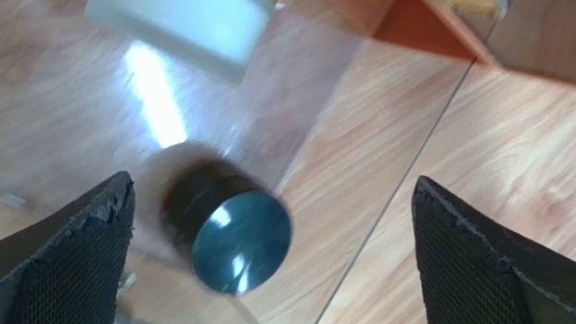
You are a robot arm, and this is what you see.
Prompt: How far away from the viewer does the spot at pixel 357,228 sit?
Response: 12.7 in

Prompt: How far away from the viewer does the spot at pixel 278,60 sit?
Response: 10.4 in

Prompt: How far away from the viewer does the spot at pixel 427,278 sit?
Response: 5.4 in

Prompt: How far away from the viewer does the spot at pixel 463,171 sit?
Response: 14.0 in

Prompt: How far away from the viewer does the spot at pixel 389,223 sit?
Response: 13.2 in

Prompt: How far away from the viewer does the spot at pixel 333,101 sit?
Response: 11.3 in

